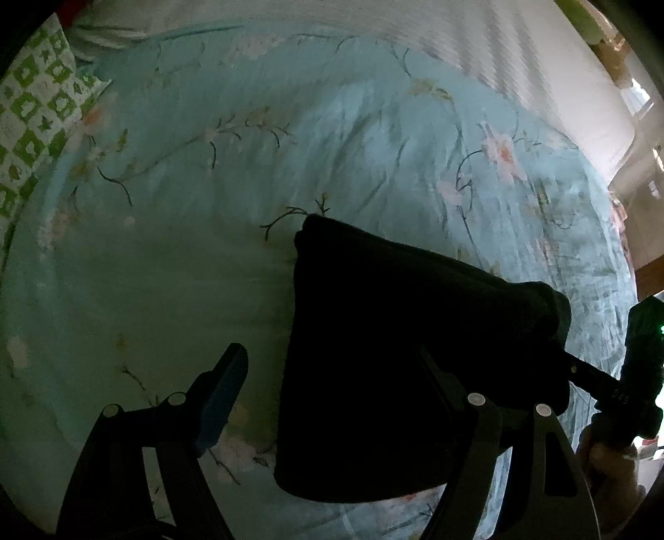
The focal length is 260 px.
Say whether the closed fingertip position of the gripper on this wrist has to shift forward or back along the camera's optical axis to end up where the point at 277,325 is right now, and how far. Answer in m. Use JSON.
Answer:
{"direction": "forward", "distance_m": 0.045}

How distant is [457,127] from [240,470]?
0.430 meters

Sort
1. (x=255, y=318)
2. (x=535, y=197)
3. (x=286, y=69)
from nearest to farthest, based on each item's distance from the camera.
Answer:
(x=255, y=318) → (x=286, y=69) → (x=535, y=197)

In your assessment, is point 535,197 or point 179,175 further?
point 535,197

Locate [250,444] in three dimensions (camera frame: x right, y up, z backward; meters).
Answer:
(-0.055, -0.117, -0.148)

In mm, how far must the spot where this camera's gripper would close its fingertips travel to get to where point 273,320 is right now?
60

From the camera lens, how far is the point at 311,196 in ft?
0.640

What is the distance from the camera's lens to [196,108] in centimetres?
20.8

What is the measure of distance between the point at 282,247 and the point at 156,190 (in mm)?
132

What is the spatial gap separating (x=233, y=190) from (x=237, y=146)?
5.0cm

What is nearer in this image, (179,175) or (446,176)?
(179,175)

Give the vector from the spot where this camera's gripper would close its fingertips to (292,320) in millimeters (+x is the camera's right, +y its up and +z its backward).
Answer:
(-25, 4, -48)

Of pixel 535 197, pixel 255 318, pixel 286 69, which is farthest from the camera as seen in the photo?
pixel 535 197

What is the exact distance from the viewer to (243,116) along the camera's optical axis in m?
0.210

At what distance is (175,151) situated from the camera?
0.635ft

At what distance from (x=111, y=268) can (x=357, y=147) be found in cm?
24.3

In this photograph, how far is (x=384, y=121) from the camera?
238 mm

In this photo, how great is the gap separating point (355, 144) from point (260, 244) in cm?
12.9

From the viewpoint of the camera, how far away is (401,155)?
0.757 feet

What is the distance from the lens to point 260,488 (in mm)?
136

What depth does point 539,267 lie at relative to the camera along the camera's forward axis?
0.250 metres

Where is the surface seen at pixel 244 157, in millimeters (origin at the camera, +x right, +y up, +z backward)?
(-73, 104, -198)

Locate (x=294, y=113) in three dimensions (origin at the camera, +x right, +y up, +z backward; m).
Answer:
(-0.033, 0.160, -0.213)

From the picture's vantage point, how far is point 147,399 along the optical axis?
0.140 meters

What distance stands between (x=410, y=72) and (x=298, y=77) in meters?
0.166

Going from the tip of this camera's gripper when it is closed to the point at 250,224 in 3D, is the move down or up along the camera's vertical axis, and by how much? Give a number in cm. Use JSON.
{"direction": "up", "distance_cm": 7.5}

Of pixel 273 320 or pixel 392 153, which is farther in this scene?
pixel 392 153
